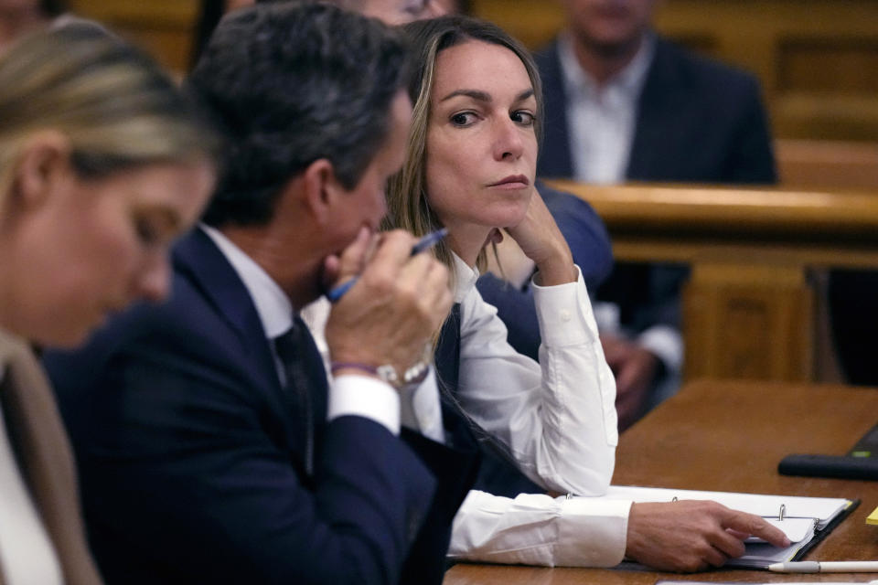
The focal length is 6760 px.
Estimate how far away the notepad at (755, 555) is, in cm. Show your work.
Opposite edges: (602, 499), (848, 513)
Actual size ≈ 20.6 cm
Size in the image = sqrt((848 - 602)^2 + (513 - 499)^2) = 246 px
Distance = focal length * actual size / size in the image = 6760 * 20.6 / 246 = 566.1 cm
